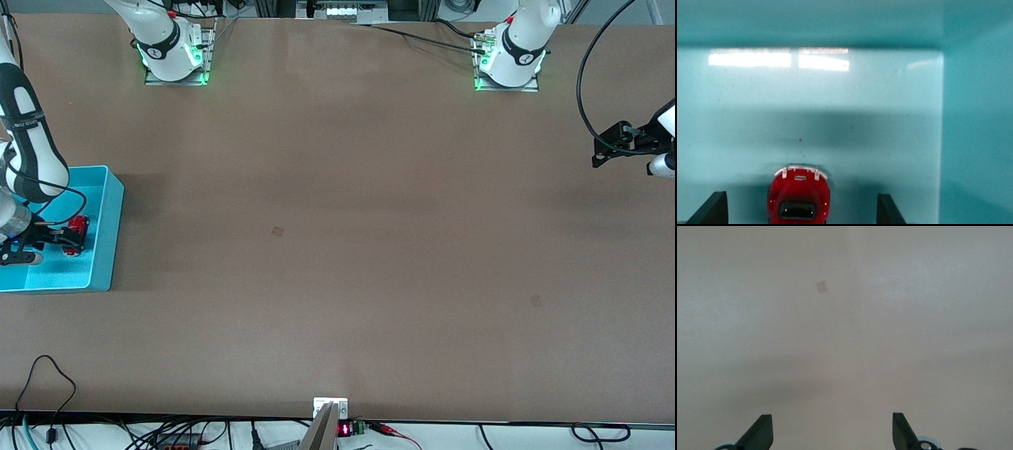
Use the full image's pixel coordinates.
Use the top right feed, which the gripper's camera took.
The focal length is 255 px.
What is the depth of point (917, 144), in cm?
20.1
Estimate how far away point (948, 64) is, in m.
0.192
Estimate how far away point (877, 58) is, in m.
0.195
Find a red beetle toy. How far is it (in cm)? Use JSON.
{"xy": [798, 211], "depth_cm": 16.4}
